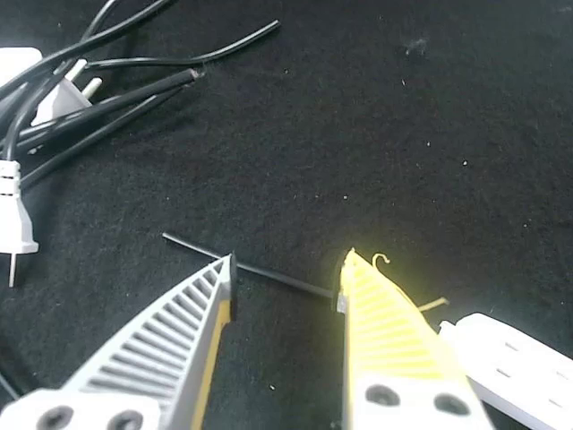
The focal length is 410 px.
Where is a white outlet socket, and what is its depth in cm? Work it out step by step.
Position in the image: (512, 359)
Opposite edges: (491, 404), (528, 336)
Size in the image = √((528 − 491)² + (404 − 336)²) = 77 px
True size ≈ 3.2 cm
Distance from the camera = focal length × true size ÷ size in the image = 410 × 3.2 ÷ 77 = 17.0 cm
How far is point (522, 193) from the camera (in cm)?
22.8
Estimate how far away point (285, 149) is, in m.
0.23
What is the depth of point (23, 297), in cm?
17.6
